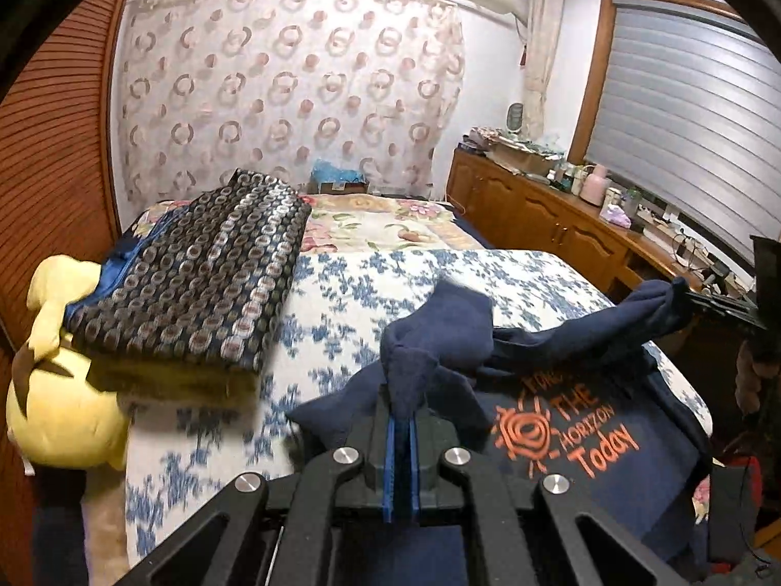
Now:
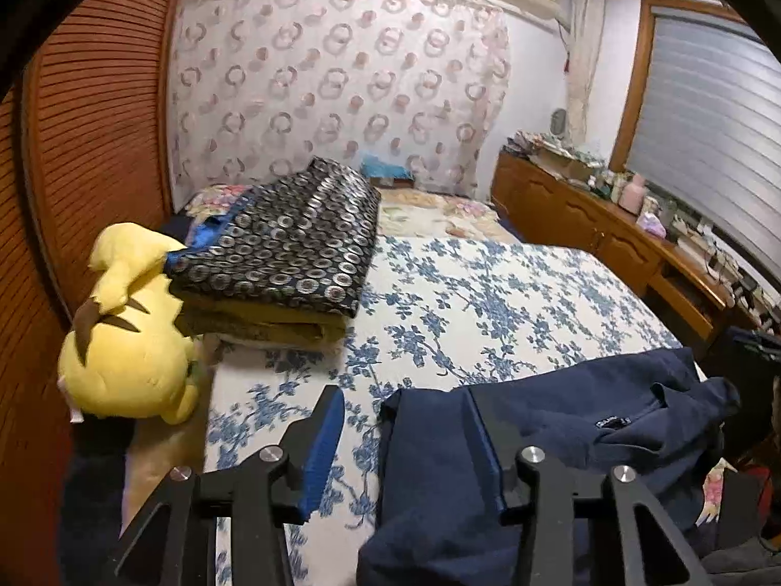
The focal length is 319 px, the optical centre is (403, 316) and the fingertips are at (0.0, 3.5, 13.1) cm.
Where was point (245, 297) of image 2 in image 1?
[139, 356]
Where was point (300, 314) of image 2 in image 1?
[199, 372]
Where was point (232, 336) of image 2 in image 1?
[139, 396]
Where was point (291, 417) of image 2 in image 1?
[204, 492]
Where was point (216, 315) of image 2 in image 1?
[119, 375]
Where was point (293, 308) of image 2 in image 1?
[190, 366]
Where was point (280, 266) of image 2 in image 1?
[177, 313]
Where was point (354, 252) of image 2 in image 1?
[264, 286]
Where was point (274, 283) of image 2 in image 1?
[164, 339]
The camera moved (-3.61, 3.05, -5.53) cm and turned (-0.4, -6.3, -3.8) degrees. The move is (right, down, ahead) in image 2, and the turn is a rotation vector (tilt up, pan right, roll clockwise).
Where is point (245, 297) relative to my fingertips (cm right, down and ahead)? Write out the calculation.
Same point in image 1: (139, 356)
Lens distortion: too large to triangulate
Depth by eye ≈ 23.4 cm
Right of the camera ≈ -12.7 cm
Down from the camera ≈ -1.6 cm
From the fingertips = (right, down, depth) − fingertips = (-12.7, -1.6, 23.4) − (0.0, 3.5, 13.1) = (-12.7, -5.1, 10.3) cm
Between the fingers? no
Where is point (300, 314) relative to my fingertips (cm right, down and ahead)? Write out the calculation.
Same point in image 1: (199, 372)
Lens distortion: too large to triangulate
Depth by eye ≈ 25.3 cm
Right of the camera ≈ -8.4 cm
Down from the camera ≈ -0.2 cm
From the fingertips = (right, down, depth) − fingertips = (-8.4, -0.2, 25.3) − (0.0, 3.5, 13.1) = (-8.4, -3.7, 12.2) cm
Between the fingers? no
